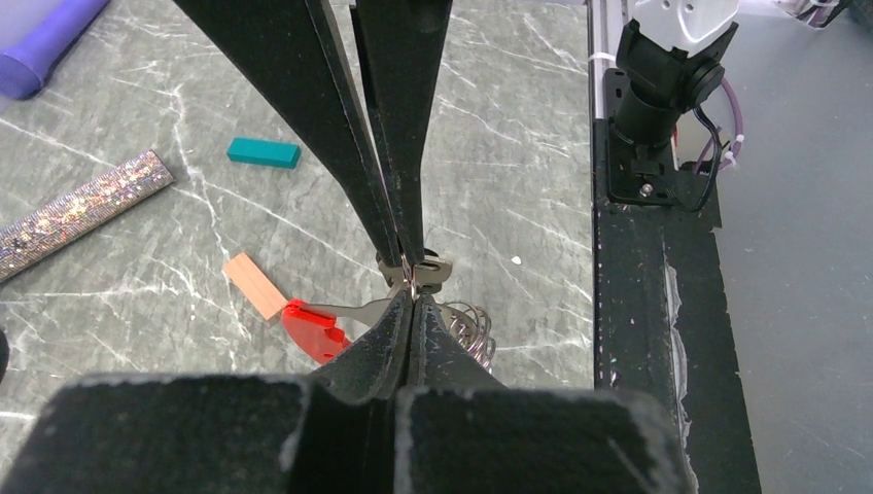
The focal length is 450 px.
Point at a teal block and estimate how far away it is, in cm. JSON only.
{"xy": [255, 151], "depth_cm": 48.6}
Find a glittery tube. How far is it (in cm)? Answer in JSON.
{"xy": [98, 201], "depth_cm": 43.5}
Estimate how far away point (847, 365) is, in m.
0.374
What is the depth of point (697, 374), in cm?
37.0
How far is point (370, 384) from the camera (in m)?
0.076
